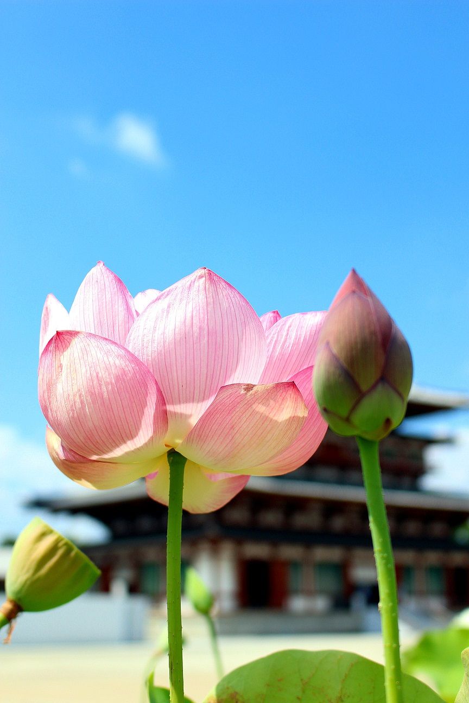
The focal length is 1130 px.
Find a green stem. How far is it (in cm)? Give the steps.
Pixel: (214, 645)
Edges: (208, 613), (221, 677)
Apparent size = √((221 − 208)² + (677 − 613)²) = 65 px
True size ≈ 8.0 cm
Depth = focal length × true size ÷ apparent size = 1130 × 8.0 ÷ 65 = 139.1 cm
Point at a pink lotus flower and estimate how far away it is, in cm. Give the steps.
Pixel: (176, 387)
Edges: (38, 370), (315, 406)
Apparent size = √((315 − 38)² + (406 − 370)²) = 279 px
True size ≈ 17.8 cm
Depth = focal length × true size ÷ apparent size = 1130 × 17.8 ÷ 279 = 72.1 cm
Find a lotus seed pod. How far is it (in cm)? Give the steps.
Pixel: (46, 569)
Edges: (11, 557), (92, 585)
Apparent size = √((92 − 11)² + (585 − 557)²) = 86 px
True size ≈ 5.8 cm
Depth = focal length × true size ÷ apparent size = 1130 × 5.8 ÷ 86 = 76.2 cm
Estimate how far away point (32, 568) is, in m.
0.770
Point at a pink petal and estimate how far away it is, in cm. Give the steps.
Pixel: (197, 344)
Edges: (171, 444), (216, 274)
Apparent size = √((216 − 171)² + (444 − 274)²) = 176 px
True size ≈ 11.3 cm
Depth = focal length × true size ÷ apparent size = 1130 × 11.3 ÷ 176 = 72.6 cm
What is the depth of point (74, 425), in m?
0.701
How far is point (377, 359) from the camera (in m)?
0.604
